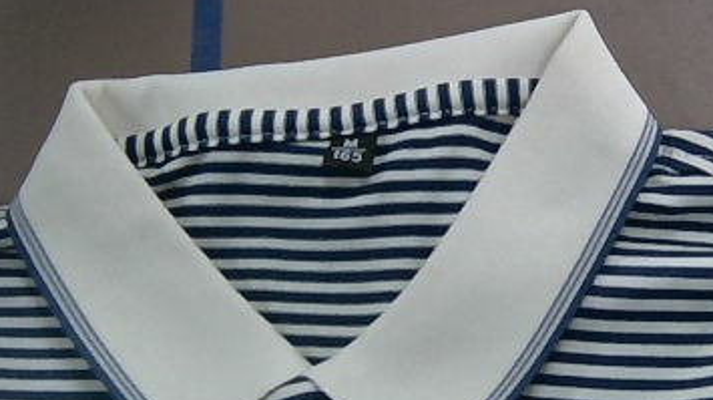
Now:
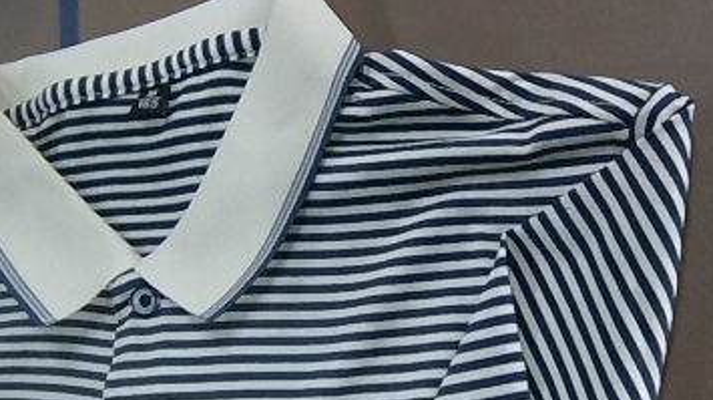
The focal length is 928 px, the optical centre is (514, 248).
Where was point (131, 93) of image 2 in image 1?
[317, 139]
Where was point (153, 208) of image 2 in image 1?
[331, 296]
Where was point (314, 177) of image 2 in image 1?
[593, 279]
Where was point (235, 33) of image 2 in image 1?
[489, 81]
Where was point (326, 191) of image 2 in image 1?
[609, 299]
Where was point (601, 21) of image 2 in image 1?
out of view
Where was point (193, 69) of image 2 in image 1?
[420, 119]
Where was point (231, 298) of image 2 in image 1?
out of view
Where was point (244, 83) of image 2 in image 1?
[495, 147]
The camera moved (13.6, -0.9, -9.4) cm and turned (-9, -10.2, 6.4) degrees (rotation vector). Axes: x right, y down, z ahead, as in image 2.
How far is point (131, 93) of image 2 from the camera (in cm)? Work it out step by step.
In image 1: (317, 139)
Lens distortion: small
With the camera's turn undone = (317, 139) rotated by (9, 10.2, -6.4) degrees = (463, 5)
Parallax in x = 463 − 131 = 332 px
Pixels from centre = 463 − 514 = -51 px
Depth = (focal length × move right − pixels from centre × move ahead) ÷ parallax = (928 × 13.6 − (-51) × (-9.4)) ÷ 332 = (12620.8 − 479.4) ÷ 332 = 12141.4 ÷ 332 = 36.6 cm
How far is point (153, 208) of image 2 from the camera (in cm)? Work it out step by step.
In image 1: (331, 296)
Lens distortion: small
With the camera's turn undone = (331, 296) rotated by (9, 10.2, -6.4) degrees = (496, 161)
Parallax in x = 496 − 153 = 343 px
Pixels from centre = 496 − 514 = -18 px
Depth = (focal length × move right − pixels from centre × move ahead) ÷ parallax = (928 × 13.6 − (-18) × (-9.4)) ÷ 343 = (12620.8 − 169.2) ÷ 343 = 12451.6 ÷ 343 = 36.3 cm
